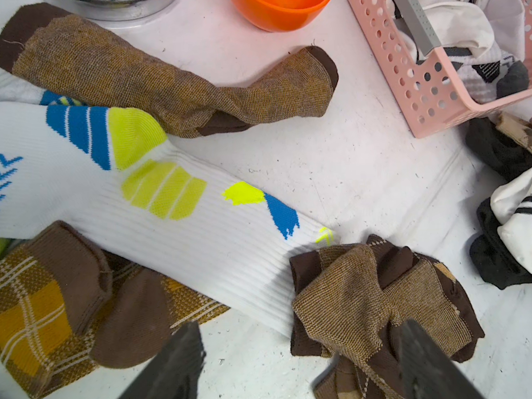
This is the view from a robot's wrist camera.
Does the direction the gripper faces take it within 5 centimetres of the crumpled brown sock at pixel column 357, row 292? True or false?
false
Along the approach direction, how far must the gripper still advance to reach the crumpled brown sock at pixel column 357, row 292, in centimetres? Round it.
9 centimetres
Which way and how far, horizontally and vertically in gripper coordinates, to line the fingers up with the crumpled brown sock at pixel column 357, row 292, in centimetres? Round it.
5 centimetres right / 8 centimetres down
